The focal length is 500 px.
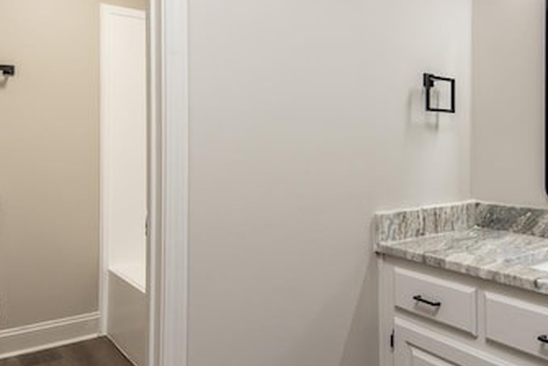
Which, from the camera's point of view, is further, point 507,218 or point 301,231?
point 507,218

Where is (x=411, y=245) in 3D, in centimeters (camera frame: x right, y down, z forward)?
(46, 21, 161)

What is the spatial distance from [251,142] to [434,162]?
813mm

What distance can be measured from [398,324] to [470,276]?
1.13 ft

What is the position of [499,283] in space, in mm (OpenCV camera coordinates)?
(611, 272, 1289)

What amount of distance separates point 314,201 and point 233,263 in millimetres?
319

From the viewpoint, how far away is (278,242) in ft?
4.76

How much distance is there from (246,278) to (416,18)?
109 cm

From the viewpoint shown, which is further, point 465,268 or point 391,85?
point 391,85

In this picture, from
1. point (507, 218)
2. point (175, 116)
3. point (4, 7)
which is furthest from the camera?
point (4, 7)

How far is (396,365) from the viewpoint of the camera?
1623mm

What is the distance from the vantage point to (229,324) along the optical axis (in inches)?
54.4

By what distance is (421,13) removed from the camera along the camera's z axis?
1.75 m

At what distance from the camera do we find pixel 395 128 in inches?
66.6

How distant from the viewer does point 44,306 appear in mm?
2866

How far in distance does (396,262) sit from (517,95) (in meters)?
0.83

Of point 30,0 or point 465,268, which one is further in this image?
point 30,0

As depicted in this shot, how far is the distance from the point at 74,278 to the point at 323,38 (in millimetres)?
2144

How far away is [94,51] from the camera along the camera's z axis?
2.89 m

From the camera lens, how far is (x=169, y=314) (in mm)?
1276

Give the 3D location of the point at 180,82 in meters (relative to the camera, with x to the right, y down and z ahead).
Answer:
(-0.22, -0.25, 1.25)

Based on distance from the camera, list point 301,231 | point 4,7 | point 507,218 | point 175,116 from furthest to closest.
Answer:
1. point 4,7
2. point 507,218
3. point 301,231
4. point 175,116

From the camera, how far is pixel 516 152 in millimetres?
1841
